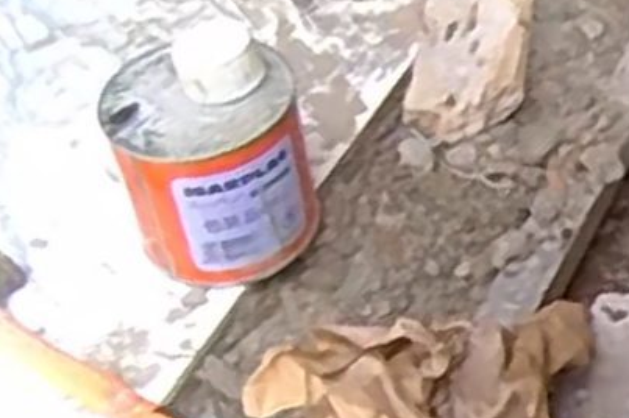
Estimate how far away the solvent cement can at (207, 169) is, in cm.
63.1
